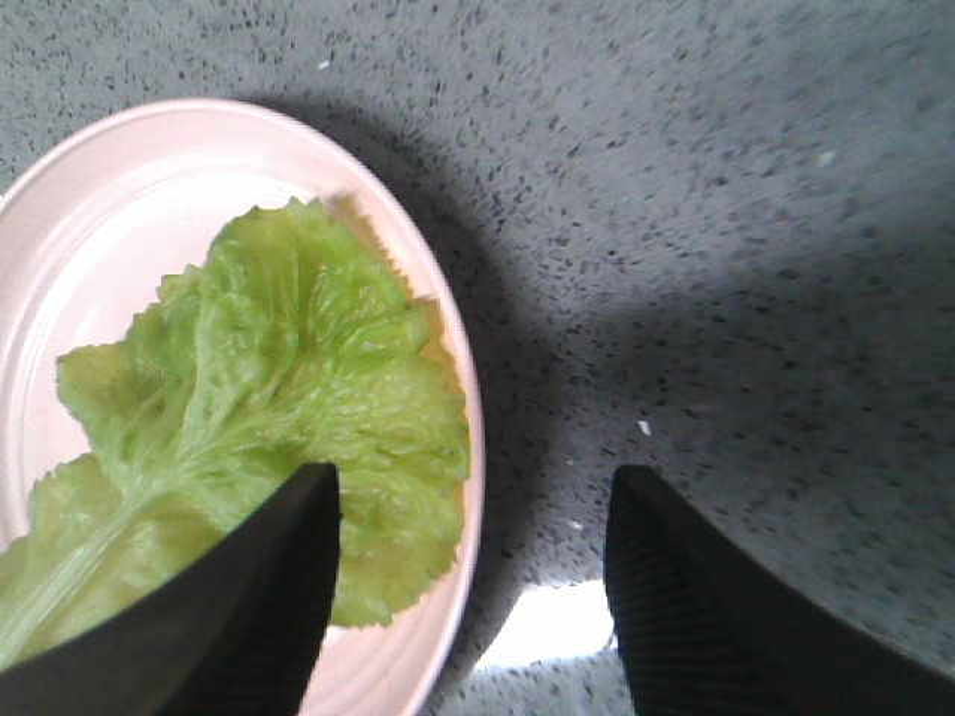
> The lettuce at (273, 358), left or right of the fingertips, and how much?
left by 5.0 cm
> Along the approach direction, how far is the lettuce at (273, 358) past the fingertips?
7.3 cm
